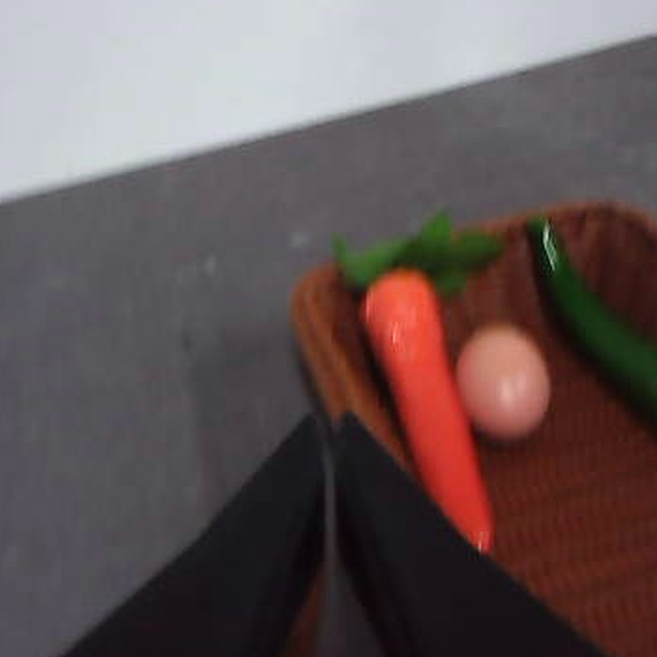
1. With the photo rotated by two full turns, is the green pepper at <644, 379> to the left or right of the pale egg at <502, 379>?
Right
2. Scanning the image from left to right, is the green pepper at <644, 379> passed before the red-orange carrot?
No
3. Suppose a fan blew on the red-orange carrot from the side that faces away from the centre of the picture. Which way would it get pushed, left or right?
Left
